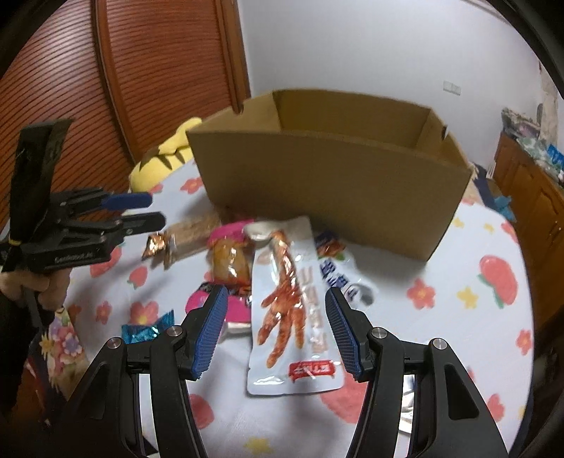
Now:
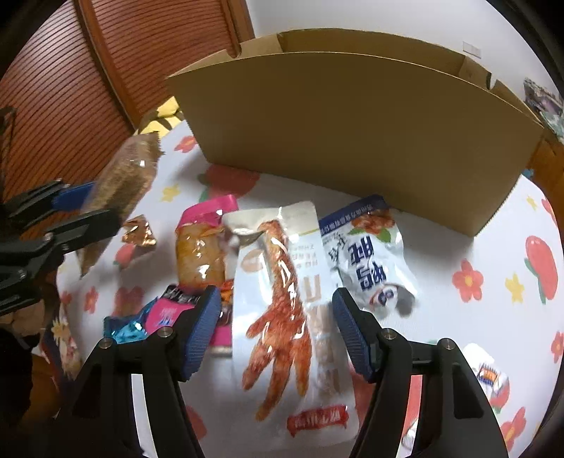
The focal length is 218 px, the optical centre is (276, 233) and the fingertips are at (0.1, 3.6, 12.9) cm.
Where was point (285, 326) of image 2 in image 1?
[287, 299]
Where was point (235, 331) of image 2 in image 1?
[253, 308]
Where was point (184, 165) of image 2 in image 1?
[190, 205]
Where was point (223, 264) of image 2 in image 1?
[247, 267]
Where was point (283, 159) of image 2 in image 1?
[275, 202]
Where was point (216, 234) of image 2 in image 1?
[242, 246]
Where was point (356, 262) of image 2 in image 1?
[325, 275]
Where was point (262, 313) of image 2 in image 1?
[272, 291]
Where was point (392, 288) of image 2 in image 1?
[356, 287]
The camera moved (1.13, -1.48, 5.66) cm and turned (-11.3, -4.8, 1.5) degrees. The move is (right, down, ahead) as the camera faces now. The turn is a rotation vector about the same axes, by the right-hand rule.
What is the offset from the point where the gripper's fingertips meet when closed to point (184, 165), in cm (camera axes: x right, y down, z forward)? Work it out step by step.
In image 1: (190, 205)
Lens distortion: too large to triangulate
Depth by eye ≈ 26.2 cm
Right of the camera ≈ -12.2 cm
Down from the camera ≈ -9.0 cm
From the fingertips = (right, down, depth) - fingertips = (-12.2, -9.0, 26.2) - (0.1, 3.6, 12.9) = (-12.3, -12.6, 13.3) cm
If I closed now, would that point be between the fingertips? no
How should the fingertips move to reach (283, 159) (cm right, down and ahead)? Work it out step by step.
In image 1: (275, 202)
Lens distortion: small
Without the rotation = (275, 202) rotated by (11.3, 4.8, -1.5) degrees = (292, 156)
Parallax in x = 292 - 283 = 9 px, too small to triangulate
Depth by eye ≈ 16.6 cm
Right of the camera ≈ 0.6 cm
Down from the camera ≈ -5.9 cm
From the fingertips = (right, down, depth) - fingertips = (0.6, -5.9, 16.6) - (0.1, 3.6, 12.9) = (0.5, -9.5, 3.7) cm
If I closed now, would that point be between the fingertips? no
